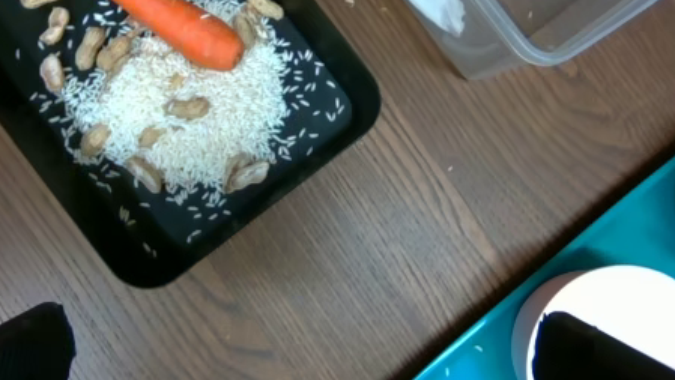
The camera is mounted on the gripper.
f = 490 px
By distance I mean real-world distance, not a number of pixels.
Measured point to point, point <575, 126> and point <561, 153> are 2.1 cm apart.
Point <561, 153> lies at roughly 34.4 cm from the camera.
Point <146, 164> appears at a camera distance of 30.0 cm.
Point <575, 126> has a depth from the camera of 34.6 cm.
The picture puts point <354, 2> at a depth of 32.4 cm.
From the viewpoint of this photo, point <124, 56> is 29.3 cm away.
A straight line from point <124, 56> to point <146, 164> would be 7.0 cm long.
